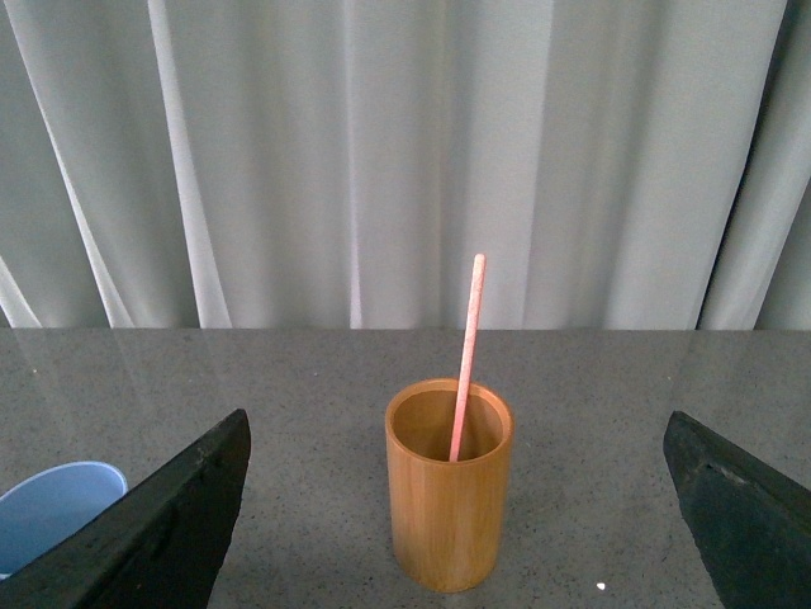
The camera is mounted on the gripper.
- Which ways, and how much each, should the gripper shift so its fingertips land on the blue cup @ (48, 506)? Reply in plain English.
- Measured from the fingertips in the gripper frame, the blue cup @ (48, 506) lies 23.1 centimetres to the left, 19.1 centimetres down and 13.1 centimetres forward.
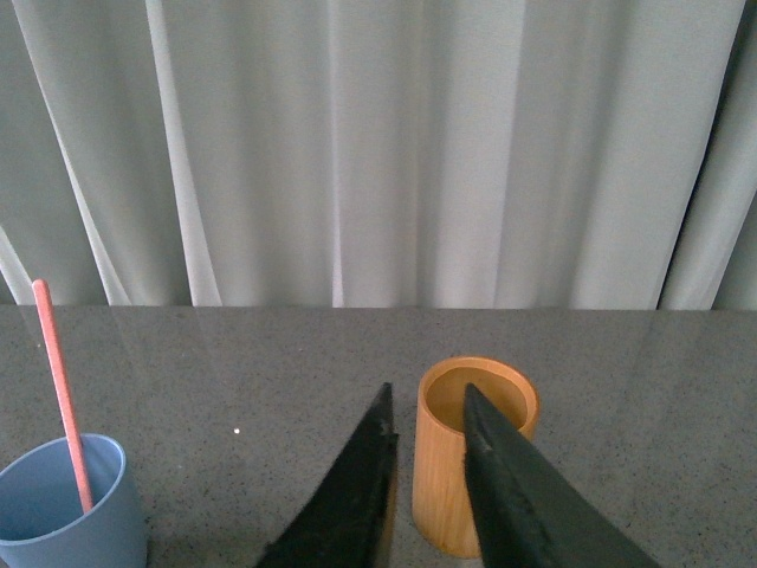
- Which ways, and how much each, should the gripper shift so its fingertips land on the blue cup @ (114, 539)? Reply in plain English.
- Measured from the fingertips in the gripper frame, the blue cup @ (114, 539) lies 17.8 centimetres to the left, 21.7 centimetres down and 10.2 centimetres forward.
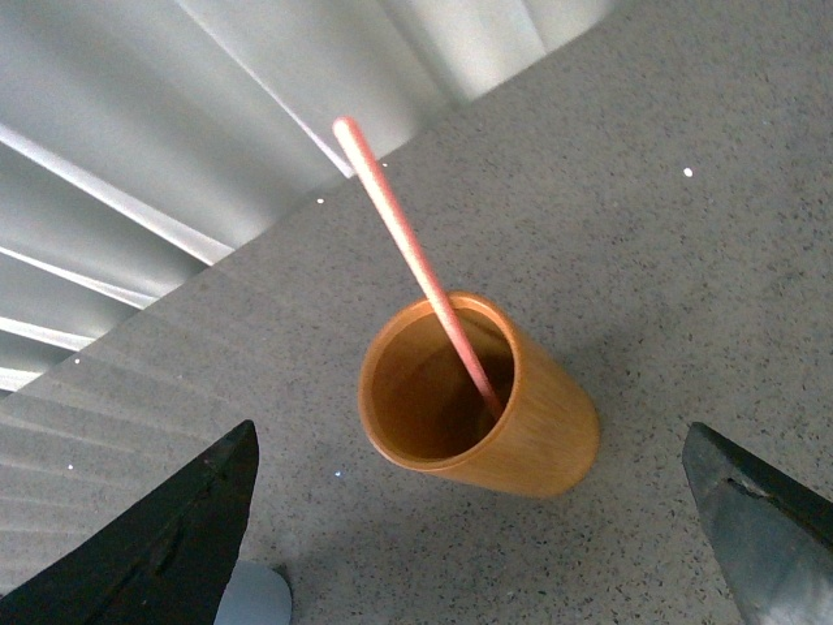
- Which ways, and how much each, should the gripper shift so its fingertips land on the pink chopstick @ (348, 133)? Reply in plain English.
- Measured from the fingertips in the gripper frame, the pink chopstick @ (348, 133) lies 3.4 centimetres to the left, 3.3 centimetres up and 12.7 centimetres forward.
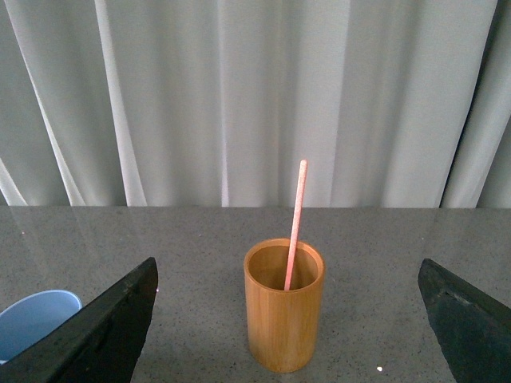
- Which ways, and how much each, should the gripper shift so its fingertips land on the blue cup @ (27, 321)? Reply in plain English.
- Measured from the fingertips in the gripper frame, the blue cup @ (27, 321) lies 23.3 centimetres to the left, 19.2 centimetres down and 12.9 centimetres forward.
